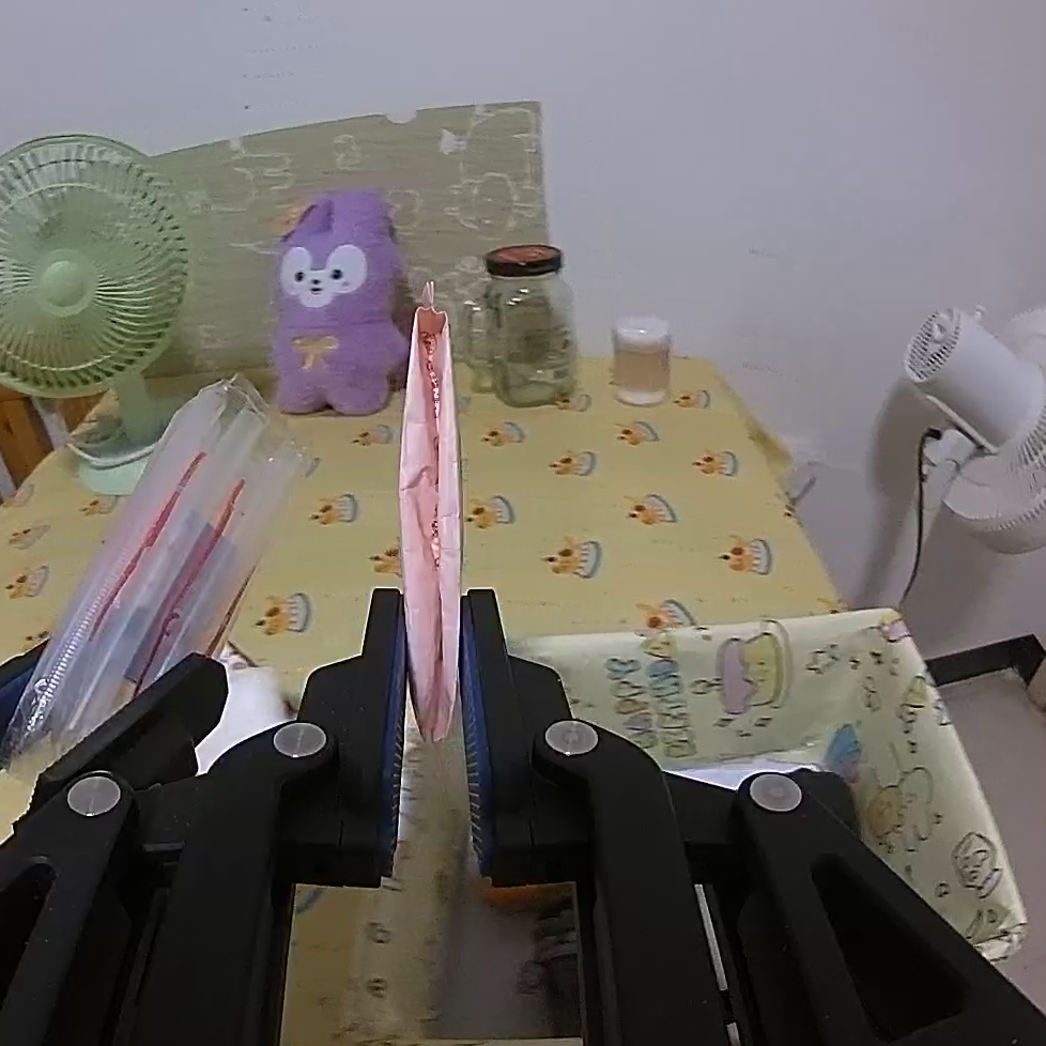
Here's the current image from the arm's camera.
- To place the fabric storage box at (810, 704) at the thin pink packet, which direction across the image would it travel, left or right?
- left
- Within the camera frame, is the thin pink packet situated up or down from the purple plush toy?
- down
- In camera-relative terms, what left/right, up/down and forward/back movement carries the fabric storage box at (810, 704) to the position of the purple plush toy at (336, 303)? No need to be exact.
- 25 centimetres to the left, then 24 centimetres up, then 38 centimetres forward
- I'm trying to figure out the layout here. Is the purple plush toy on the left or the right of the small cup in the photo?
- left
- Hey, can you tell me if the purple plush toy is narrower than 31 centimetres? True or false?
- true
